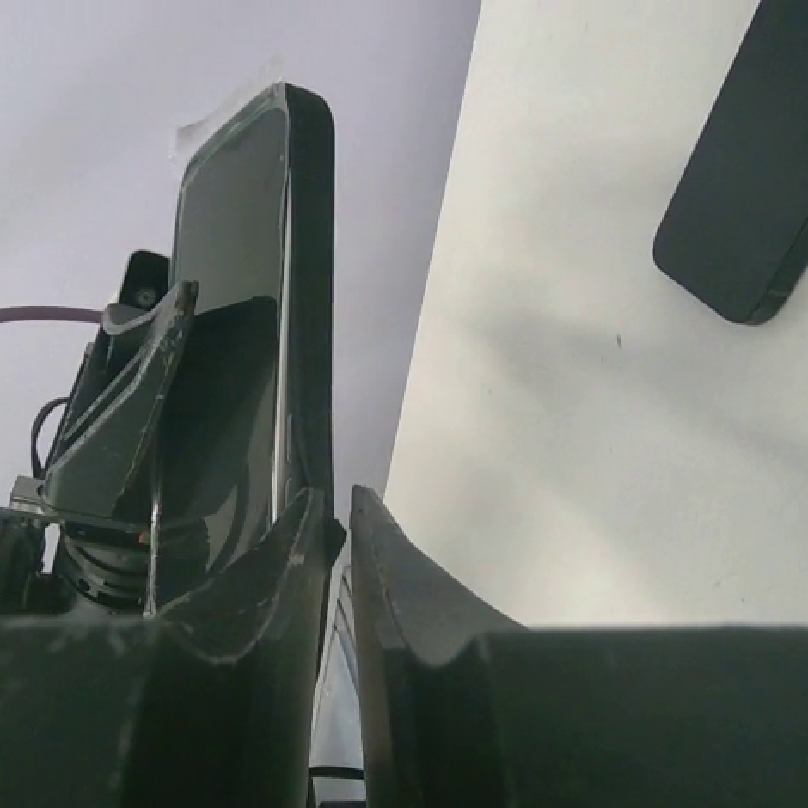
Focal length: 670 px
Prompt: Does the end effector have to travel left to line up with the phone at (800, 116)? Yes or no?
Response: No.

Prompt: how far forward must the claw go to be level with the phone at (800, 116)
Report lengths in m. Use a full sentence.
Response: The forward offset of the phone at (800, 116) from the gripper's fingertips along the gripper's axis is 0.131 m.

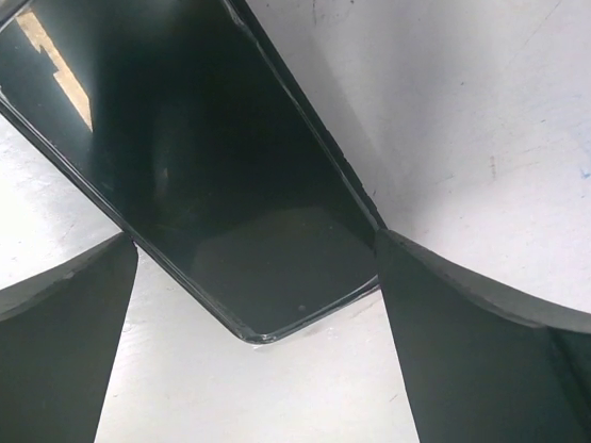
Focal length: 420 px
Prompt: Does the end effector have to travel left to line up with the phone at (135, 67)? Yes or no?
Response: Yes.

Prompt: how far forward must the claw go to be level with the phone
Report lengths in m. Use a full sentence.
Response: The forward offset of the phone from the gripper's fingertips along the gripper's axis is 0.018 m.

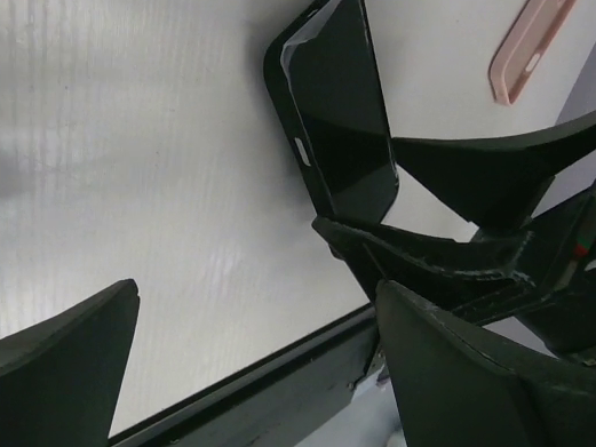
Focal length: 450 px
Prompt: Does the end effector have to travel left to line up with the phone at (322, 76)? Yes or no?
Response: No.

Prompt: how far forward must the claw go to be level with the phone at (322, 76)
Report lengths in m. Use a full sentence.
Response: The forward offset of the phone at (322, 76) from the gripper's fingertips along the gripper's axis is 0.113 m.

